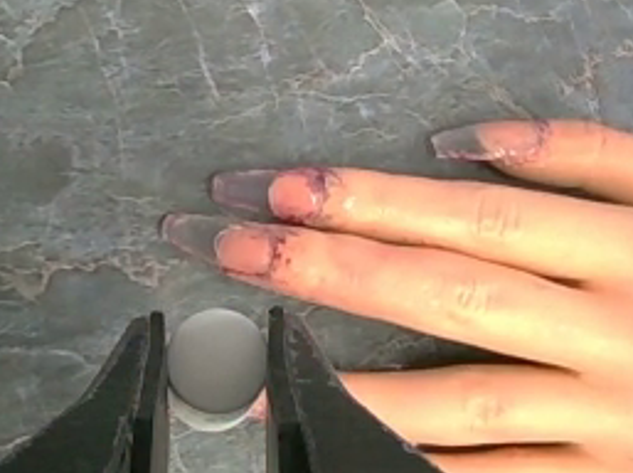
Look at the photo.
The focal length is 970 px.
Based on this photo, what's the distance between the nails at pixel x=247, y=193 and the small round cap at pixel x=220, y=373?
~72 mm.

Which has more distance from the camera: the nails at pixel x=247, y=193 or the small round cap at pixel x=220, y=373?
The nails.

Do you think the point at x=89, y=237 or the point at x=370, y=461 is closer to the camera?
The point at x=370, y=461.

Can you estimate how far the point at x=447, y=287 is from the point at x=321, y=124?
~48 mm.

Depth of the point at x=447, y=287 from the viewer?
~195 mm.

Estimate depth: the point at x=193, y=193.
~199 mm.

